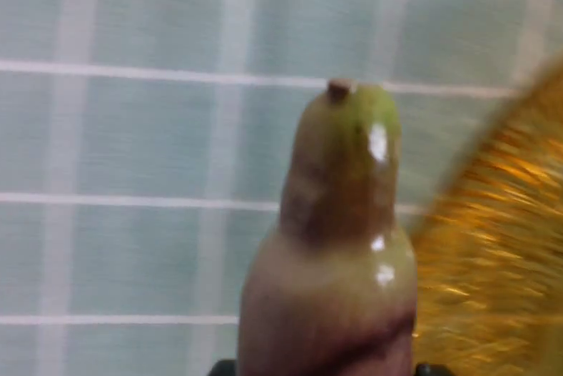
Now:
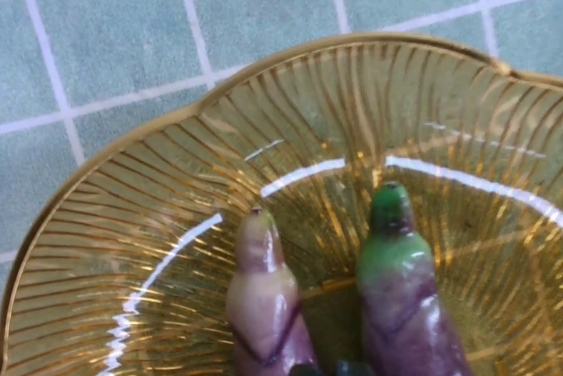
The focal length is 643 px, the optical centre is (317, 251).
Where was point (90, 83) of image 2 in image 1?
out of view
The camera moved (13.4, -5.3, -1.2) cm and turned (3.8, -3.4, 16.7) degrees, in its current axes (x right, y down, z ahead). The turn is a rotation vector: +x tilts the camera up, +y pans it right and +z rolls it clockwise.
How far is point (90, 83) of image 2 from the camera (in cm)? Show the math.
Same point in image 1: out of view, so can't triangulate
Depth by eye ≈ 21.1 cm
